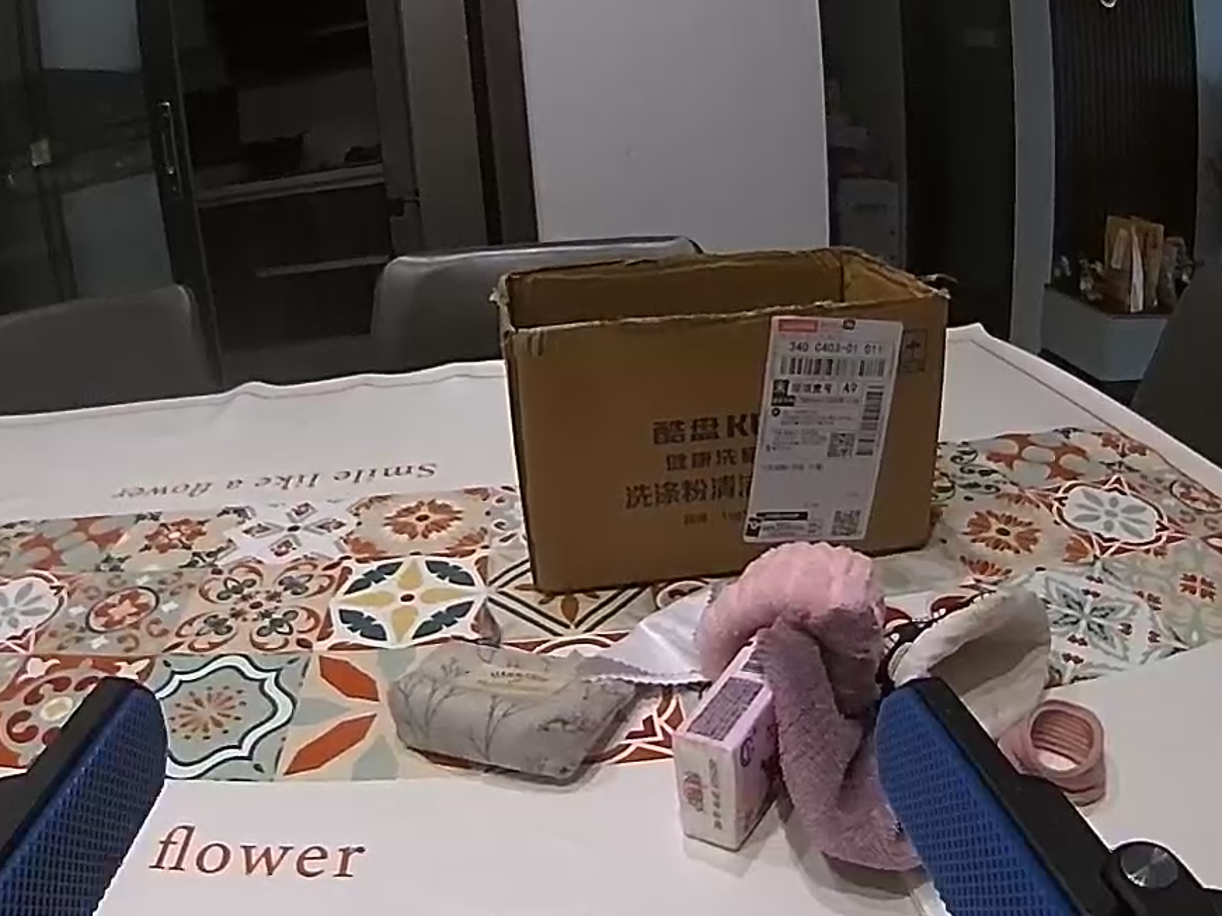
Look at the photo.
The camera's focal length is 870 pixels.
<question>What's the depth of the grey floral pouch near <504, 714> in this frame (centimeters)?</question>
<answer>approximately 33.0 cm</answer>
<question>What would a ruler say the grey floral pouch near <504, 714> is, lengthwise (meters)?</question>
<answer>approximately 0.095 m</answer>
